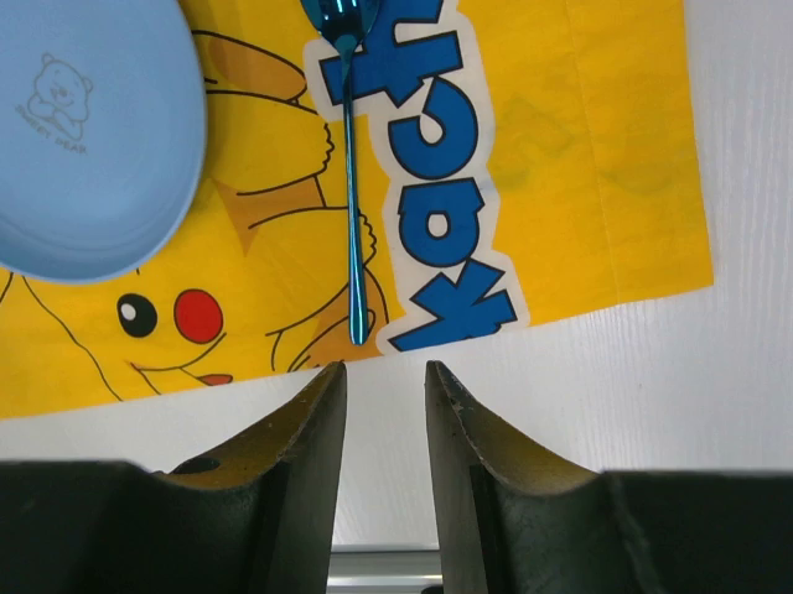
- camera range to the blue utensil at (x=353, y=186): 0.252m
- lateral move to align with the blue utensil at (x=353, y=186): left by 0.018m
